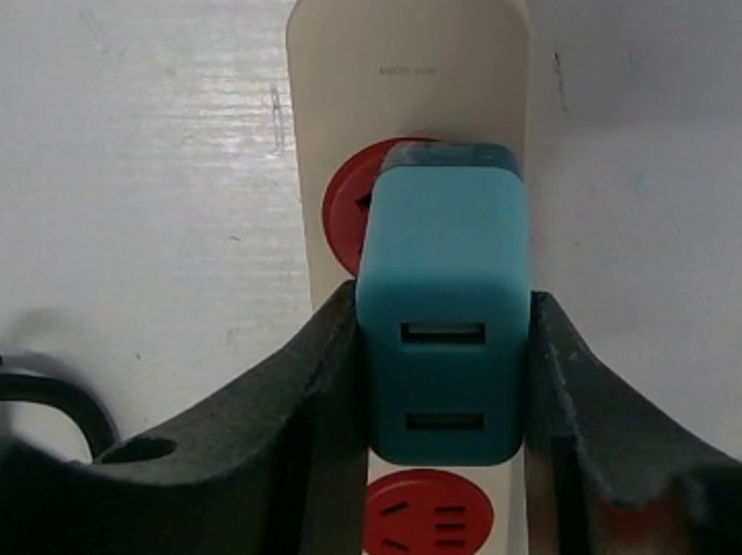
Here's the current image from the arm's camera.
how wide is the teal plug, more than 10 millimetres? (Y/N)
Y
Of the beige power strip at (405, 40) and the teal plug, which has the smaller depth?
teal plug
Report the point-to-point distance between the beige power strip at (405, 40) and the teal plug at (442, 297). Answer in millimeters. Leave out the unit.
53
